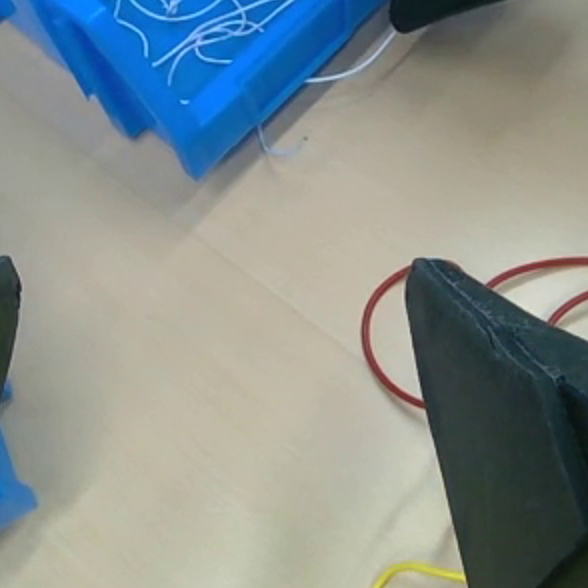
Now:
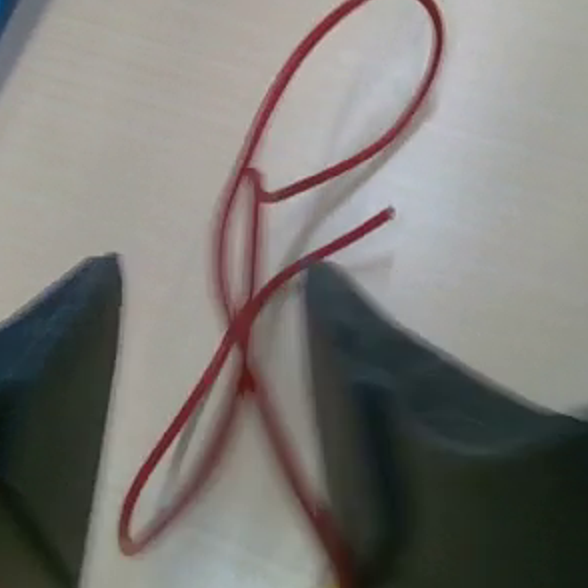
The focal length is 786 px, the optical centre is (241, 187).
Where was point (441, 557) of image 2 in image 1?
on the gripper
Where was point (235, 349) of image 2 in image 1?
hidden
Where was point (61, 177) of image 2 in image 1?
[356, 153]
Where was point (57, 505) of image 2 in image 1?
on the gripper
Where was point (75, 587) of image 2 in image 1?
on the gripper
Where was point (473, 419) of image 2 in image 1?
on the gripper
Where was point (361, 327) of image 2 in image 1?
on the gripper
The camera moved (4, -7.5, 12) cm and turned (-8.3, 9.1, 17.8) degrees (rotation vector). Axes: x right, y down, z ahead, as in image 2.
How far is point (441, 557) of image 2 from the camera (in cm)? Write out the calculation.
Match in image 1: it moves with the camera, so can't triangulate
Depth ≈ 5.6 cm
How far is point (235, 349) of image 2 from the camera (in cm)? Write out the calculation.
Match in image 1: hidden, so can't triangulate
Depth ≈ 23.6 cm
